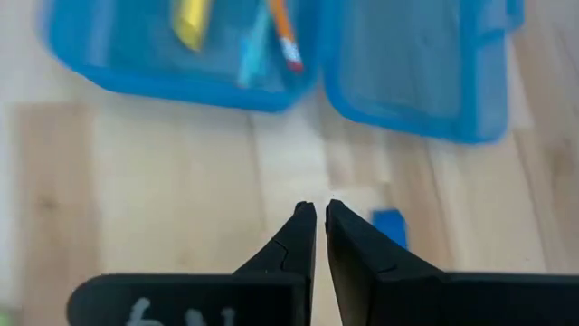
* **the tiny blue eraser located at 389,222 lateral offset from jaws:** 5.3 centimeters right.
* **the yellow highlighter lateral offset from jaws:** 7.4 centimeters left.
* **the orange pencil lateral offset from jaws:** 1.2 centimeters left.
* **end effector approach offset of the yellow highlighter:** 10.5 centimeters.
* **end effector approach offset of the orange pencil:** 10.8 centimeters.
